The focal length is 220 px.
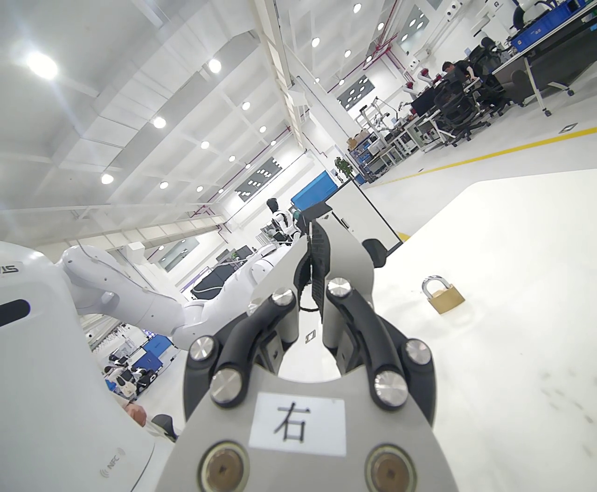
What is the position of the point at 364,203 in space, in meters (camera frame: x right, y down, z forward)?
(0.630, -0.322, 2.299)

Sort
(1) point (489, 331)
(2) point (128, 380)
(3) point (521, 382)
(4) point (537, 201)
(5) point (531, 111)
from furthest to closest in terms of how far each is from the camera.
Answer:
(2) point (128, 380)
(5) point (531, 111)
(4) point (537, 201)
(1) point (489, 331)
(3) point (521, 382)

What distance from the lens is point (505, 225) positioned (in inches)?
15.56

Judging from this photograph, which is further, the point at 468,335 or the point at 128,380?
the point at 128,380

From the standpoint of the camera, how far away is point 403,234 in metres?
2.609

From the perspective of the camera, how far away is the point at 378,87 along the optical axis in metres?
6.140

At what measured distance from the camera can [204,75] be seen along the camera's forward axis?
316.2 centimetres

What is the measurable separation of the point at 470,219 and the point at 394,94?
6910 mm

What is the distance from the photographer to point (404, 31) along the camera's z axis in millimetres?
5594

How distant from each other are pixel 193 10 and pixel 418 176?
13.441 feet

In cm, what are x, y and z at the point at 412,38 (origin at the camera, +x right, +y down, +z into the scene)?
(286.1, -520.3, 555.8)

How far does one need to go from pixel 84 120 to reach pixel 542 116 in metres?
5.351

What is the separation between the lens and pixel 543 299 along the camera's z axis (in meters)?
0.250

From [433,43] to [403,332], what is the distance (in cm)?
768.3

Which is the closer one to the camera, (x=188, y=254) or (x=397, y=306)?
(x=397, y=306)

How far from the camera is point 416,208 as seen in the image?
2.993 meters

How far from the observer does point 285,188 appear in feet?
19.907

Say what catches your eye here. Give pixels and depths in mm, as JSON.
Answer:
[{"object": "padlock", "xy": [443, 294], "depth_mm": 344}]
